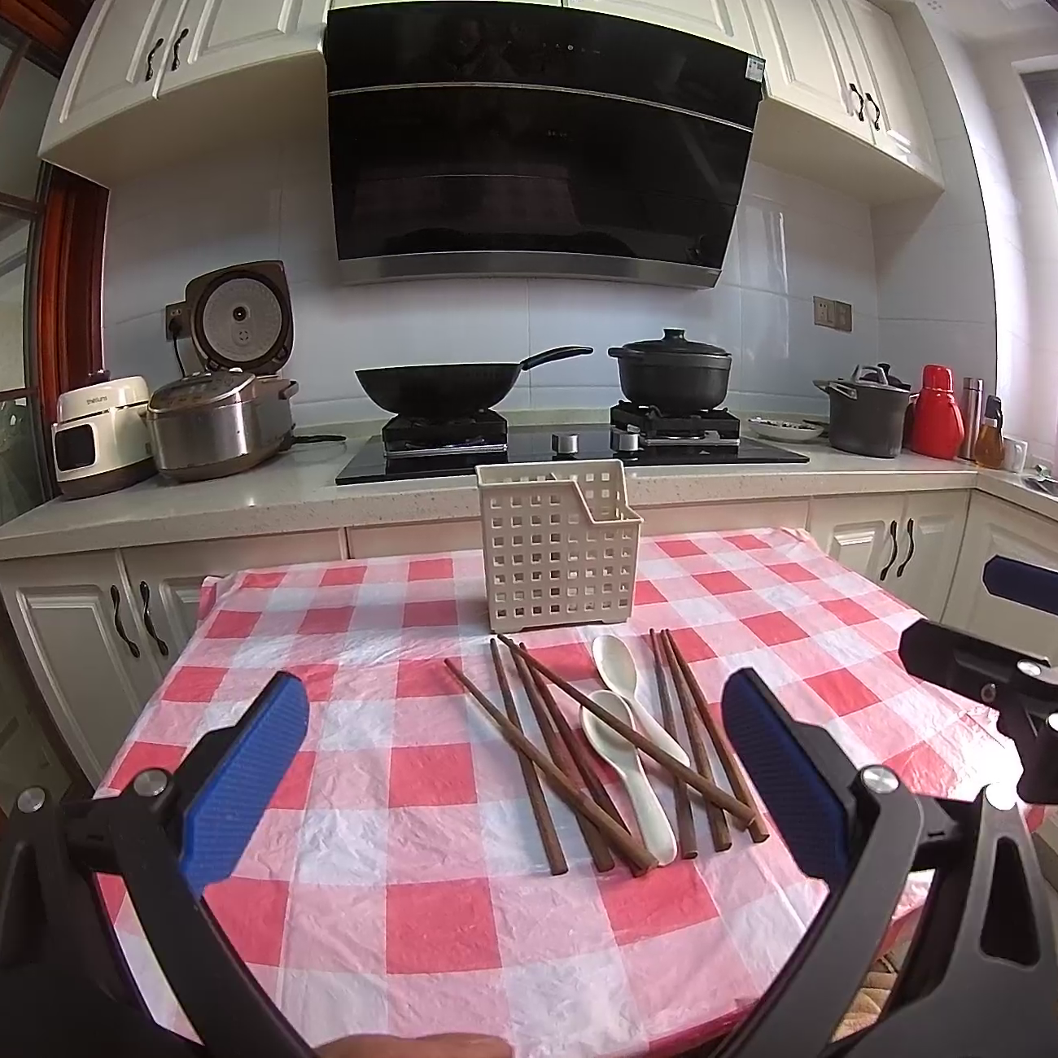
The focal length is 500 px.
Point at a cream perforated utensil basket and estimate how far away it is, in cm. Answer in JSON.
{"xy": [560, 545], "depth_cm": 44.9}
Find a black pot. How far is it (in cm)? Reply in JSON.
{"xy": [678, 376], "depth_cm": 85.3}
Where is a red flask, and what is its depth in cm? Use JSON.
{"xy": [935, 424], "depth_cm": 90.0}
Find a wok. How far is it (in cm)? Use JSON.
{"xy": [429, 391], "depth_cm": 79.1}
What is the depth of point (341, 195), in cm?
80.7
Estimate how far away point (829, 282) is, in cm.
120.1
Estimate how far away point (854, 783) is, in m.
0.065
